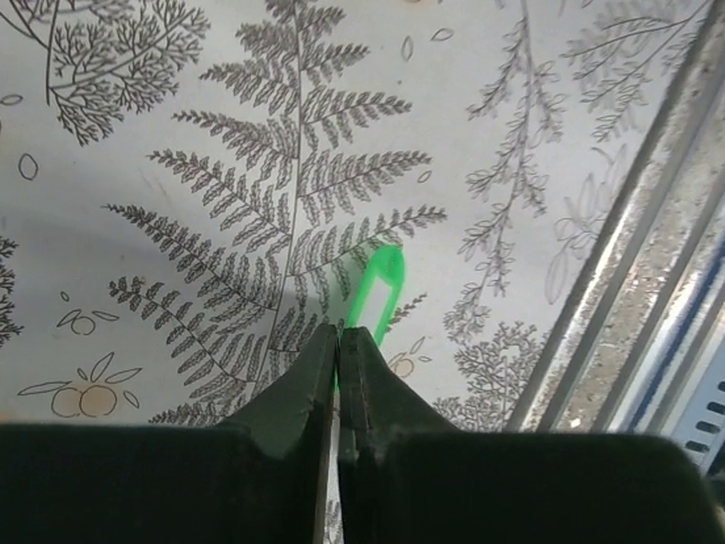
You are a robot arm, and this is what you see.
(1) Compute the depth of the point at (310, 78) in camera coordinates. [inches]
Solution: Maybe 5.7 in.
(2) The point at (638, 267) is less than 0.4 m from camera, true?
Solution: yes
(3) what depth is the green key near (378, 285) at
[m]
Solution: Roughly 0.163 m.
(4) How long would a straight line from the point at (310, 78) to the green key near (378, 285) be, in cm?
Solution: Around 6.5 cm.
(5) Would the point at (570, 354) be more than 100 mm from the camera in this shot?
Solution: yes
